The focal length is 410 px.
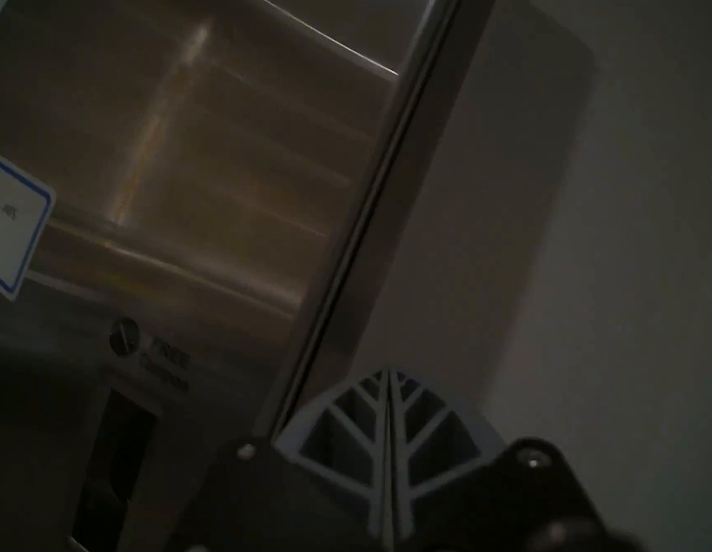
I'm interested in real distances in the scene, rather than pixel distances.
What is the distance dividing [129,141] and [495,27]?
276mm

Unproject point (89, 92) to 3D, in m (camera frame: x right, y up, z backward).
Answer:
(-0.178, 0.119, -0.247)

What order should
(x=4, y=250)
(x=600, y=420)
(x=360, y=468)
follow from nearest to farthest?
1. (x=360, y=468)
2. (x=4, y=250)
3. (x=600, y=420)

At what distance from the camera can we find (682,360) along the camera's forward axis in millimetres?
282

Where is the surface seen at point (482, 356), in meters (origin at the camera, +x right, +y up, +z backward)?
(0.088, -0.057, -0.278)

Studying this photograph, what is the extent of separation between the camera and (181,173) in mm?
252

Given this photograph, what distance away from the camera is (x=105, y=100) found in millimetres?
249

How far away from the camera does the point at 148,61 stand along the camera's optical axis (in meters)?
0.254

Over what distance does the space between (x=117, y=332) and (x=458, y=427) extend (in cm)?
22.4

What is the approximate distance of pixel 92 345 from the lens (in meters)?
0.236

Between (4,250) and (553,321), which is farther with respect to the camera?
(553,321)

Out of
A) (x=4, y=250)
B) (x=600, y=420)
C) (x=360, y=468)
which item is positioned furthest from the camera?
(x=600, y=420)

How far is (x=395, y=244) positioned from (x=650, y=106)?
248 millimetres

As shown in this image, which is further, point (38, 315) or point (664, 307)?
point (664, 307)

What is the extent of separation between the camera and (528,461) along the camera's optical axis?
64 millimetres

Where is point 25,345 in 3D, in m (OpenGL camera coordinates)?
(-0.203, -0.043, -0.230)

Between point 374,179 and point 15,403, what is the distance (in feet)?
0.858

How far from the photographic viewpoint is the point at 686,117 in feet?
0.951

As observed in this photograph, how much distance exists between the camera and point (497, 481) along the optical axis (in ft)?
0.203

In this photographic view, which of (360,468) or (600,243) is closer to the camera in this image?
(360,468)

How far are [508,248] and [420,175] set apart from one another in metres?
0.082

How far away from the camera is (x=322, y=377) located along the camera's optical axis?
0.272 metres

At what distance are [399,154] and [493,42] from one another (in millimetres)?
119
